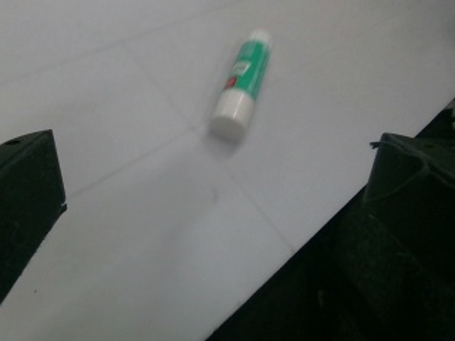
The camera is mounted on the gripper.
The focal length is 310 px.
Teleop here, how wide is the green-and-white glue stick seen at (229, 122) so I can set the jaws? A rough figure will do.
2 cm
What's the depth of the green-and-white glue stick seen at (229, 122) in this frame? A rough figure will do.
21 cm
